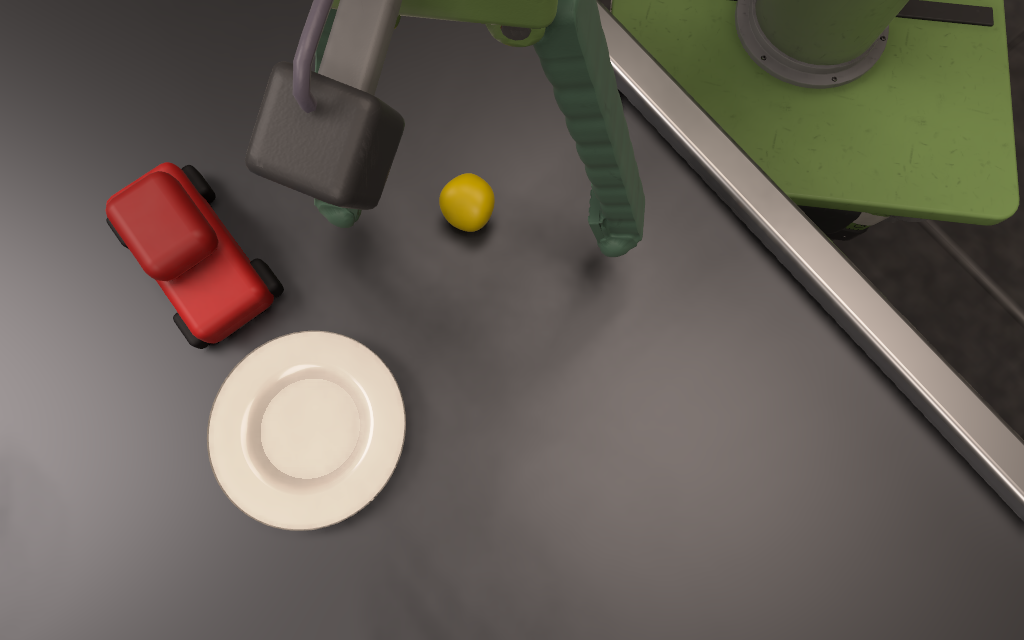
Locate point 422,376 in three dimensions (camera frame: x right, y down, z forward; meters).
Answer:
(-0.057, 0.036, 0.401)

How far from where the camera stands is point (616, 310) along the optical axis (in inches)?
16.19

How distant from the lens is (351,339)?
394 mm

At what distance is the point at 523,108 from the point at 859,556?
36.0 centimetres

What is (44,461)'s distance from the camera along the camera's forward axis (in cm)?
38.8

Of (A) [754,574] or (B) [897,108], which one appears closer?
(A) [754,574]

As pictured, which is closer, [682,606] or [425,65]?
[682,606]

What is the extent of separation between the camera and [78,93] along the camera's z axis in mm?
449

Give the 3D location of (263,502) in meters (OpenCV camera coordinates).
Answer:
(-0.147, 0.108, 0.371)

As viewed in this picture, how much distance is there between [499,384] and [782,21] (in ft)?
2.082

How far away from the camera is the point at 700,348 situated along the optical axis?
1.330 feet

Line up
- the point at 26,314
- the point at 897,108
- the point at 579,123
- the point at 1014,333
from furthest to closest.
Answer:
the point at 1014,333
the point at 897,108
the point at 26,314
the point at 579,123

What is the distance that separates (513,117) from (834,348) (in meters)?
0.265

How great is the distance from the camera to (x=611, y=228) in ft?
1.137

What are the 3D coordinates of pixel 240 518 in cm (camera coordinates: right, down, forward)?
(-16.4, 12.0, 38.0)

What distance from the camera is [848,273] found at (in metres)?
0.399

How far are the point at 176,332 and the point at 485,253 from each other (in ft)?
0.679

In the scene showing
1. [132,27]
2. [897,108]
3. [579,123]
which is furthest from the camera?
[897,108]

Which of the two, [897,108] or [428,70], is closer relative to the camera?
[428,70]

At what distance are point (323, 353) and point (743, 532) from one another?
10.97 inches

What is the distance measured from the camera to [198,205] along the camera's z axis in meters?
0.400

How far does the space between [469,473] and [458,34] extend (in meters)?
0.313

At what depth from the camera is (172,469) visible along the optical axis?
387 mm
